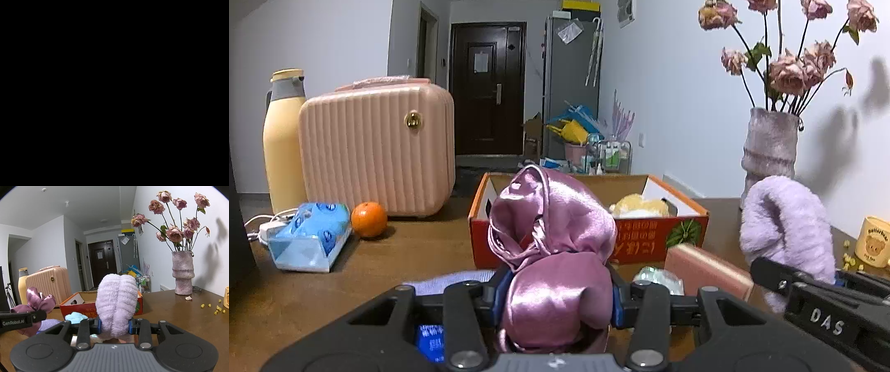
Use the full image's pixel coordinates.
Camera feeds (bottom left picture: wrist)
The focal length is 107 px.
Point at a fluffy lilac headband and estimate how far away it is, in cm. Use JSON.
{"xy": [116, 300], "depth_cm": 11.6}
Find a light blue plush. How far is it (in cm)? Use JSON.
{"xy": [75, 316], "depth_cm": 33.3}
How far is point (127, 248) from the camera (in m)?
2.947
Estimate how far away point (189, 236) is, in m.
0.362
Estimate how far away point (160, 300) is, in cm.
49.2
